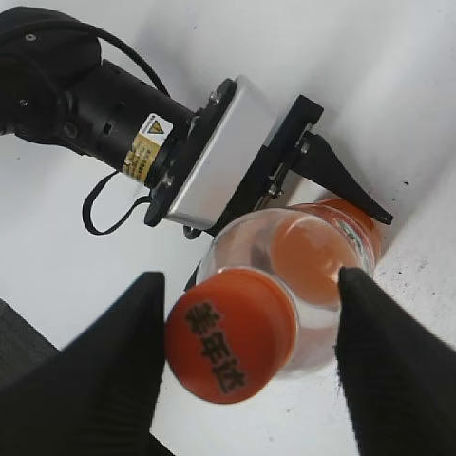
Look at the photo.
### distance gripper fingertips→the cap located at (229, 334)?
0.7 in

